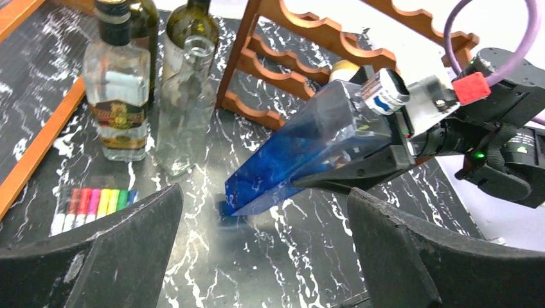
In the pointing direction, the distance still to close between the jaws and the dark wine bottle near (144, 15) is 28.6 cm.
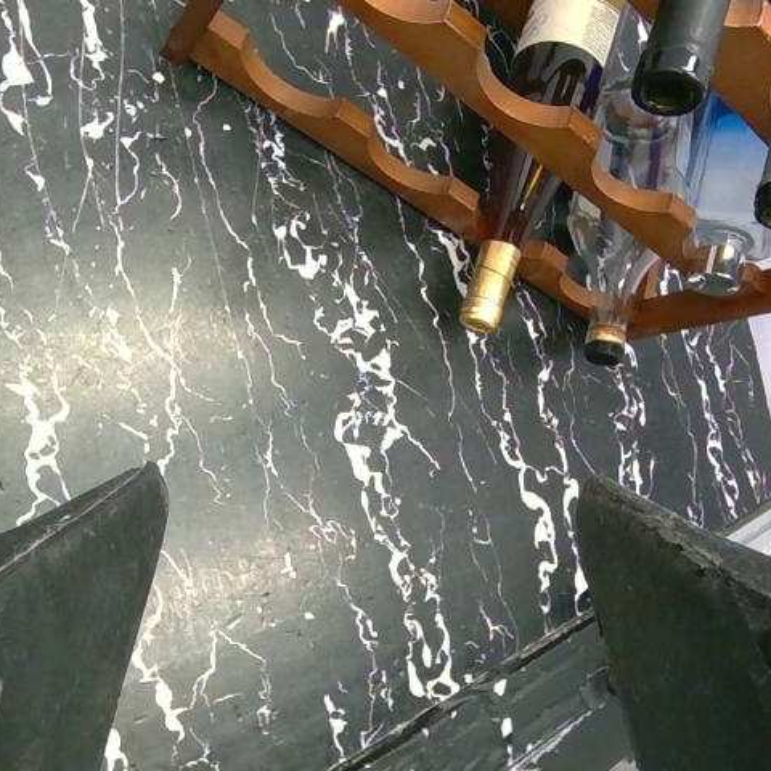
In the pointing direction, the distance still to close between the jaws and the rack near (432, 31) is 29.1 cm.
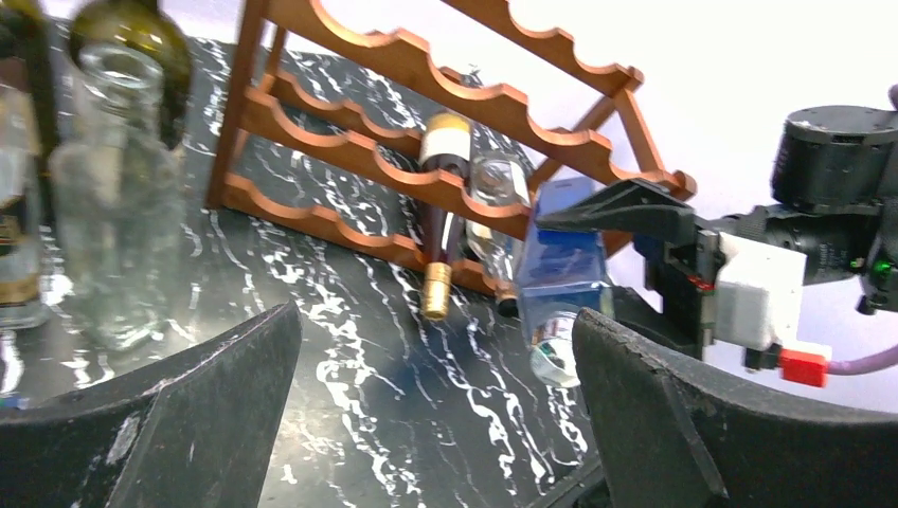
In the pointing direction, the distance still to close between the jaws and the rack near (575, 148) is 26.0 cm.
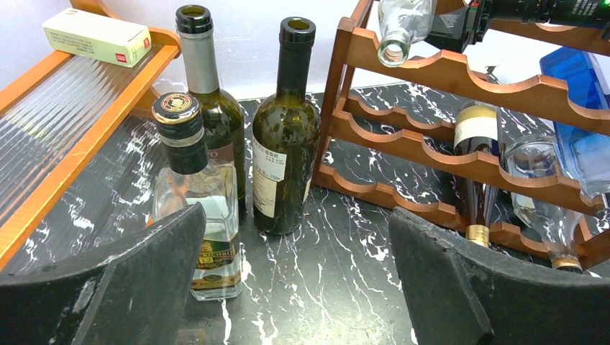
In the pointing direction, the distance still to close between the jaws and the bottle near (286, 115) is 15.7 cm.
